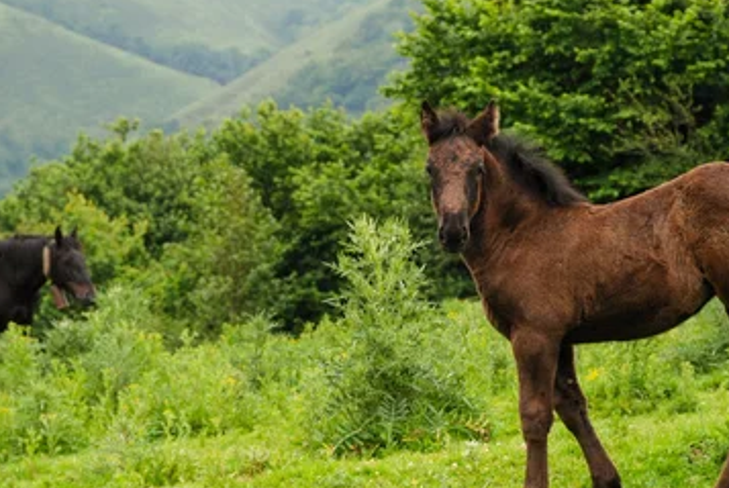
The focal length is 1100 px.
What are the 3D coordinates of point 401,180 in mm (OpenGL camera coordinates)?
(1333, 2291, -39709)

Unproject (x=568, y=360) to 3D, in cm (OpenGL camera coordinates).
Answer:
(149, -85, -800)

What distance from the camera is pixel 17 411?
13071 mm

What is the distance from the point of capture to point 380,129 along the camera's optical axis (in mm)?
47578

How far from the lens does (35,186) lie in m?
57.0

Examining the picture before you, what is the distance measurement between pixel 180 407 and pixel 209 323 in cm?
2274

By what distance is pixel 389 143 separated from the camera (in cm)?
4377

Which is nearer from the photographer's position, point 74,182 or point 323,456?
point 323,456

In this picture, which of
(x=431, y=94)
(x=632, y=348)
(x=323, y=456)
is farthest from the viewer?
(x=431, y=94)

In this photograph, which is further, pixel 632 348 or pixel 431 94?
pixel 431 94

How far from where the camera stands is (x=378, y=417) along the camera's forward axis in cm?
1088

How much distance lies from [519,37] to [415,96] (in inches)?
190

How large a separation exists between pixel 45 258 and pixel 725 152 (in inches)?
634

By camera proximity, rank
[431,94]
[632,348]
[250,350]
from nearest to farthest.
[632,348] → [250,350] → [431,94]

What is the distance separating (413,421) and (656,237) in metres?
4.05

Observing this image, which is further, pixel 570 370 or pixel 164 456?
pixel 164 456

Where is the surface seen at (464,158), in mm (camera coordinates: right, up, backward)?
(700, 600, -7663)

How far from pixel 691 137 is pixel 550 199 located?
2056cm

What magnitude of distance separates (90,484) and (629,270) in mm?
5860

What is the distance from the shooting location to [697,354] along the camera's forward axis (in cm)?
1312

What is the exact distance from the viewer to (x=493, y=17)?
31.0 metres

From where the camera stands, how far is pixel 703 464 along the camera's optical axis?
8787 mm

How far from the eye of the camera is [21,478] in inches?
446
